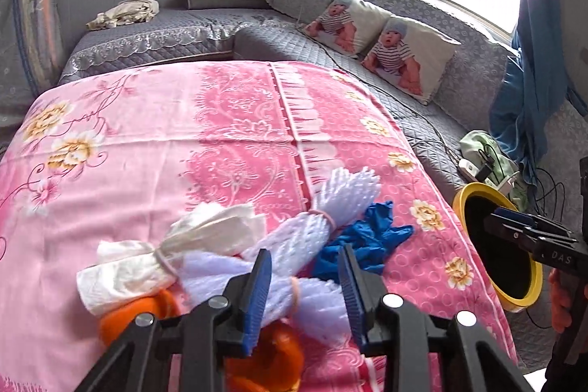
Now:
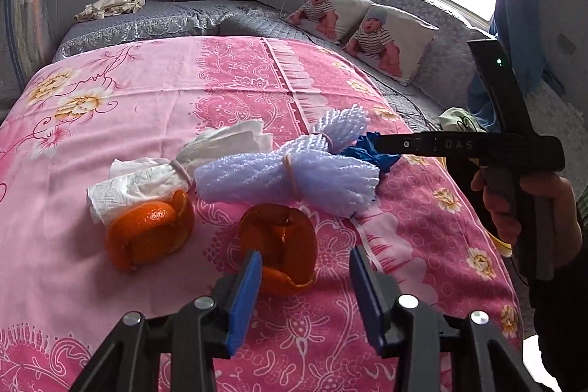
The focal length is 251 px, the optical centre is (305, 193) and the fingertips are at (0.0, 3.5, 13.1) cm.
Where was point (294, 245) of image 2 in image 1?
[278, 362]
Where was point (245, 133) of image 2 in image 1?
[234, 219]
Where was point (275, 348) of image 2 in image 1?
out of view
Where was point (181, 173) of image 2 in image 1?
[165, 268]
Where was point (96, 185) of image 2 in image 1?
[84, 272]
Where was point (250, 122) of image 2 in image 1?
[239, 207]
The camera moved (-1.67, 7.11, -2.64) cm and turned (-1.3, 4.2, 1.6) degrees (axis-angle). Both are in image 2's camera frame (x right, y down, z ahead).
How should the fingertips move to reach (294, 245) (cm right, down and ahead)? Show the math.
Match in image 1: (278, 362)
Lens distortion: too large to triangulate
Depth ≈ 15.8 cm
Right of the camera = (x - centre x) · depth / focal length = (294 - 305) · 15.8 / 251 = -0.7 cm
Down from the camera = (y - centre y) · depth / focal length = (245 - 193) · 15.8 / 251 = 3.3 cm
Offset = (right, down, depth) - fingertips = (-0.7, 3.3, 15.8) - (0.0, 3.5, 13.1) = (-0.7, -0.2, 2.7) cm
Between the fingers? no
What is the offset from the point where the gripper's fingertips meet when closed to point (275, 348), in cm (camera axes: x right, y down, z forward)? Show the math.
Match in image 1: out of view, so can't triangulate
Depth ≈ 13.8 cm
Right of the camera ≈ -1.9 cm
Down from the camera ≈ 10.0 cm
Offset = (right, down, depth) - fingertips = (-1.9, 10.0, 13.8) - (0.0, 3.5, 13.1) = (-1.9, 6.5, 0.7) cm
Between the fingers? no
